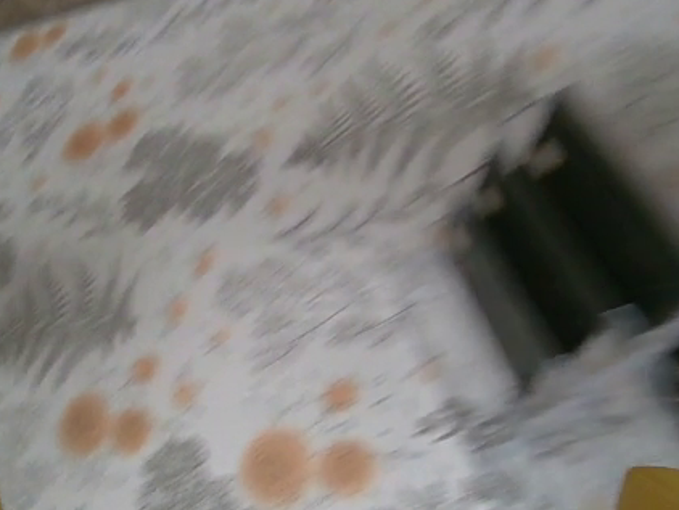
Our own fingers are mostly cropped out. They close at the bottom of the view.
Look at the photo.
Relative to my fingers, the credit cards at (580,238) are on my right.
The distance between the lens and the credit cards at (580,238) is 22.3cm.
